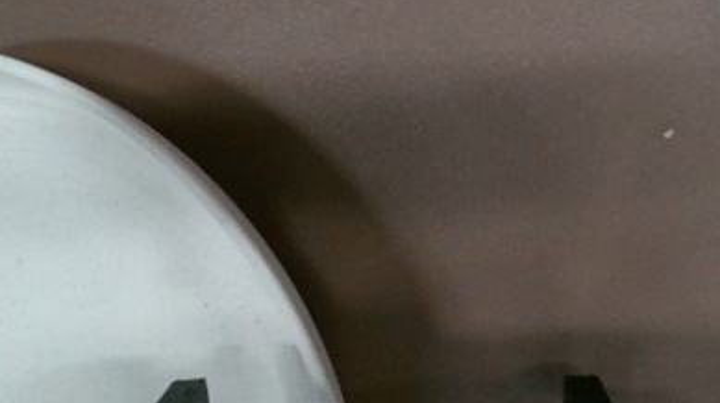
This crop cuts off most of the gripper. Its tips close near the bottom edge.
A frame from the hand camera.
Input: need to line the fingers up with the plate at pixel column 45, row 267, which way, left or right?
Output: It's left for the plate at pixel column 45, row 267.
Input: tcp to the plate at pixel column 45, row 267 along the approach axis, how far
Output: Close to 22 mm.
Input: in the cam frame, jaws up or down toward the plate at pixel column 45, row 267
Output: Up, toward the plate at pixel column 45, row 267.
